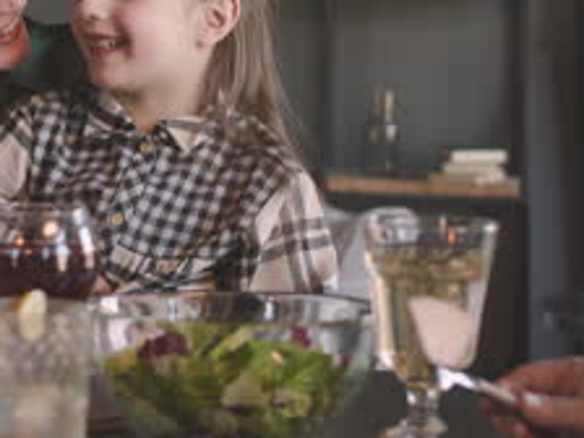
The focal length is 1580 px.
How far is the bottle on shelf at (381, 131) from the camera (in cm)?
439.5
